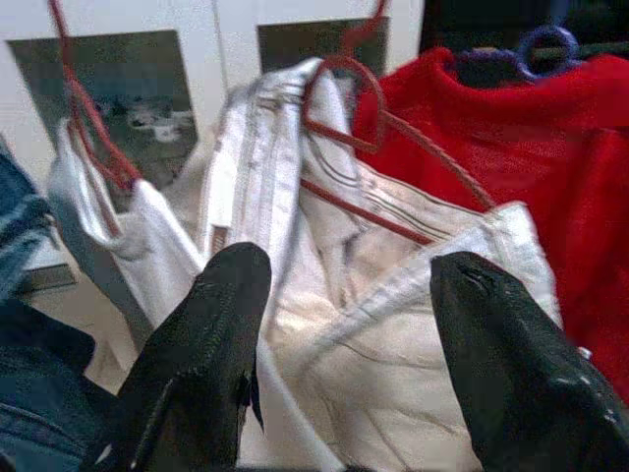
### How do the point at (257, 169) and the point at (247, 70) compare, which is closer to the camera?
point at (257, 169)

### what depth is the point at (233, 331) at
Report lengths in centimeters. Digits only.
7.1

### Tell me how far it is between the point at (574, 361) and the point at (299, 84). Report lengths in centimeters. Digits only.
26.5

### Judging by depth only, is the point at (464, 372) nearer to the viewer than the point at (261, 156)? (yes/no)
yes

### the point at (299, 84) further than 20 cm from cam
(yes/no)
yes

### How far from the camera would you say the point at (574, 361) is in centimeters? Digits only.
6.1

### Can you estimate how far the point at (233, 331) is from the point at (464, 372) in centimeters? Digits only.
4.8

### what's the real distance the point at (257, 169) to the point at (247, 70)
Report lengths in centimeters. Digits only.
47.4

